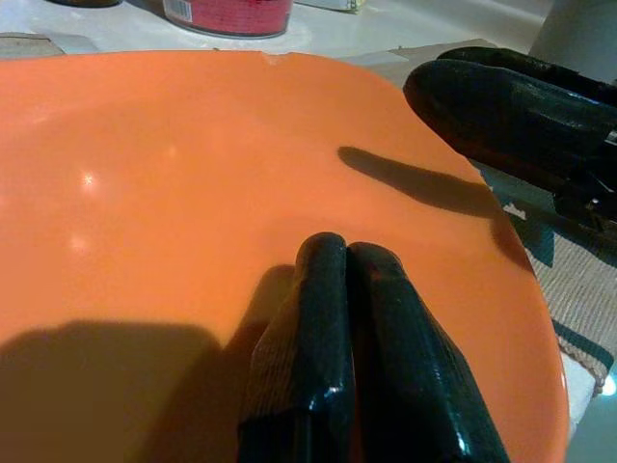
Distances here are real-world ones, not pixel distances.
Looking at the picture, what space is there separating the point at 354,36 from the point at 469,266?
0.976 ft

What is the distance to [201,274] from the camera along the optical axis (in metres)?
0.110

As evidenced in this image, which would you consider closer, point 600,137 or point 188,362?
point 188,362

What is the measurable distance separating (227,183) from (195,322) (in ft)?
0.198

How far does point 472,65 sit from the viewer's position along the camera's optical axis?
0.131 meters

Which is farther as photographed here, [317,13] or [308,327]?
[317,13]

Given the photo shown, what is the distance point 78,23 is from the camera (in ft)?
0.884

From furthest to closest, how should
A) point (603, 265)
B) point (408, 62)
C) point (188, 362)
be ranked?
1. point (408, 62)
2. point (603, 265)
3. point (188, 362)

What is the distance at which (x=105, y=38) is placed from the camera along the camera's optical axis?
10.15 inches

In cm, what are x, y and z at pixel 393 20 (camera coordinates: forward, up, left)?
(43.2, 23.2, -9.0)

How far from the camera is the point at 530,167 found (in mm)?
129

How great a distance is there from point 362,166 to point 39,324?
0.125 meters

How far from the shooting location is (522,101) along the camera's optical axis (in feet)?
0.401

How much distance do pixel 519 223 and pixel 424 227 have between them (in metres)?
0.045

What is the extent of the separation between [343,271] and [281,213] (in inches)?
2.33

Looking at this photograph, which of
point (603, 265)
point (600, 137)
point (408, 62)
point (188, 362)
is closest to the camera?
point (188, 362)

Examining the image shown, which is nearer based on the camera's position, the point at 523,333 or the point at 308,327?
the point at 308,327

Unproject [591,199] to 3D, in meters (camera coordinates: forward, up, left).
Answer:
(0.124, 0.010, -0.089)

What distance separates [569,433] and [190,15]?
0.321 m

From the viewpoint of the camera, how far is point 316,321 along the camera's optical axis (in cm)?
6.6

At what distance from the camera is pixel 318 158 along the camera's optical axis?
16.8 centimetres

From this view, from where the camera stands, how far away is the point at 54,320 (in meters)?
0.094

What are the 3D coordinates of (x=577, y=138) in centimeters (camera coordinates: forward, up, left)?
(11.7, 2.8, -8.0)
